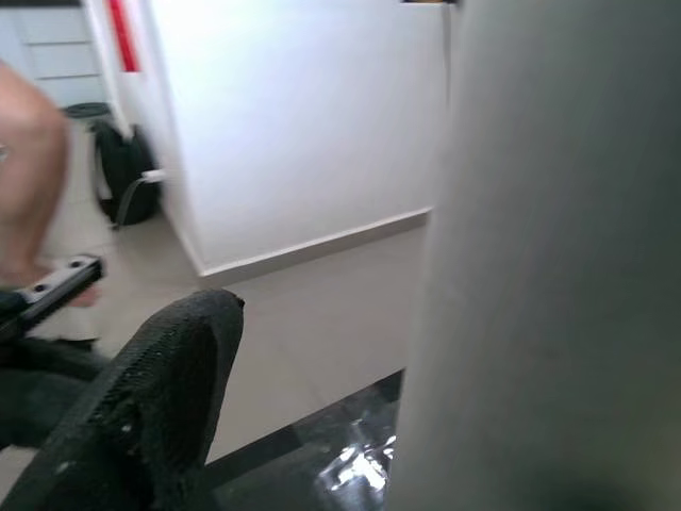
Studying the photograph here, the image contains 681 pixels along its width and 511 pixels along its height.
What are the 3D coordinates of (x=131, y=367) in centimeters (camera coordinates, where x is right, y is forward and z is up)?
(-3.3, 6.7, -1.8)

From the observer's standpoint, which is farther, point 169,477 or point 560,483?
point 169,477

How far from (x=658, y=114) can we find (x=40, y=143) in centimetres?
102.8

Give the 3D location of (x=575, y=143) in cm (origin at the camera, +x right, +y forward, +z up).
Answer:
(3.4, 6.3, 1.6)

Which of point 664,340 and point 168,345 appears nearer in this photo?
point 664,340

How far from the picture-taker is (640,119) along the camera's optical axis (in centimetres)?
6.0

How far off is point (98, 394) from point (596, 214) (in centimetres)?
7.0

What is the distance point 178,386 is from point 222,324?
16 mm

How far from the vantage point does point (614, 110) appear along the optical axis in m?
0.061

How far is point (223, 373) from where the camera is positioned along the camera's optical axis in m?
0.081

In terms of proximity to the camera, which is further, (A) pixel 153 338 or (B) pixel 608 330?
(A) pixel 153 338

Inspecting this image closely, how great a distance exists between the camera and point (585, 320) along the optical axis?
0.044m

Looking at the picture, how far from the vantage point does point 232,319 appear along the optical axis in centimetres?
8.7

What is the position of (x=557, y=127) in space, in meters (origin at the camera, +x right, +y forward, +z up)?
(0.032, 0.064, 0.019)

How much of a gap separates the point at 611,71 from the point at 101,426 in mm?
89

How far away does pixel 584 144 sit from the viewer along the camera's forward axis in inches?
2.44

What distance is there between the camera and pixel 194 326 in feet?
0.250

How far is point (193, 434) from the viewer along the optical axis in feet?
0.235

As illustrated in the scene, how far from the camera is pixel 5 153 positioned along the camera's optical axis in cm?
81.9

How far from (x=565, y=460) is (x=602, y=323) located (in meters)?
0.015
